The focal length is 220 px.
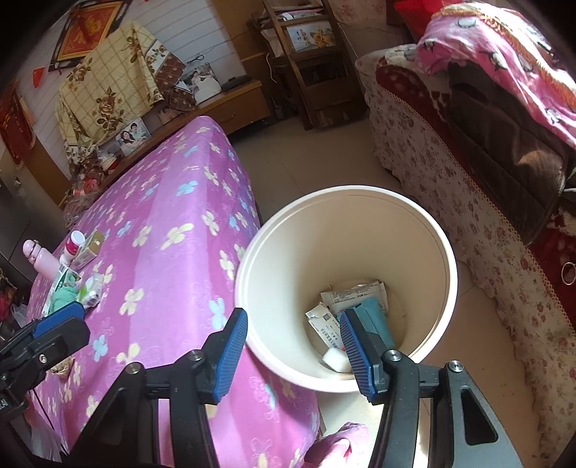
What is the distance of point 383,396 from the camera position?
2.42 inches

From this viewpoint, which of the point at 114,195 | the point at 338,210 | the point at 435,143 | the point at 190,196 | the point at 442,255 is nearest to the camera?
the point at 442,255

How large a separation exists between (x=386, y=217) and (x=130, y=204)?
47.7cm

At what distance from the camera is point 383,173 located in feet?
2.661

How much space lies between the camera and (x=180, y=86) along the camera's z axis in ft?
3.250

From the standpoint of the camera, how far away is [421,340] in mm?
201

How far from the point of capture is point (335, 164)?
938mm

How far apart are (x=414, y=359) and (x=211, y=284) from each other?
20.5 cm

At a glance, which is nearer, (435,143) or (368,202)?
(368,202)

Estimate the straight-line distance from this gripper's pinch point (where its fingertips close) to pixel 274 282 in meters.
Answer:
0.219

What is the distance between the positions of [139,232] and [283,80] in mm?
1494

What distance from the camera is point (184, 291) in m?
0.177

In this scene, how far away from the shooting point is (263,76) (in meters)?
1.203

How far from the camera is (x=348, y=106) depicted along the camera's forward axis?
3.506 ft

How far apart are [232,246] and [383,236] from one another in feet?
0.758

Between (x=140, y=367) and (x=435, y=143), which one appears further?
(x=435, y=143)

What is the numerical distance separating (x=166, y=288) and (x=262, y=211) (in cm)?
75.1

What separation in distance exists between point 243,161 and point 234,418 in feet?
4.277

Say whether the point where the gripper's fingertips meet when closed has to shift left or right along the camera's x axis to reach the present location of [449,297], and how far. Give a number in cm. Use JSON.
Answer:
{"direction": "right", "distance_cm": 15.4}

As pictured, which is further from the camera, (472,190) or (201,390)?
(472,190)

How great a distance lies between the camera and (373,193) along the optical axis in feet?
0.923

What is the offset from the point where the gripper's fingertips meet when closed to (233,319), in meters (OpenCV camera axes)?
(-0.030, -0.004, -0.024)

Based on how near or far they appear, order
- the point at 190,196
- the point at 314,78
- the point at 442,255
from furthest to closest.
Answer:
1. the point at 314,78
2. the point at 190,196
3. the point at 442,255

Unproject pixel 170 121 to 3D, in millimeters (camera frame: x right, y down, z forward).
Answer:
(-877, -963, 1214)

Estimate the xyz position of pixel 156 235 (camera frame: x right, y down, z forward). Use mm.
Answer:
(-173, -23, 243)

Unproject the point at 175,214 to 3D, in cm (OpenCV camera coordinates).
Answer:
(-14.9, -5.0, 25.3)

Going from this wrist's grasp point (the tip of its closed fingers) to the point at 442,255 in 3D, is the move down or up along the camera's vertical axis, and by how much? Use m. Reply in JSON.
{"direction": "up", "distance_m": 0.035}
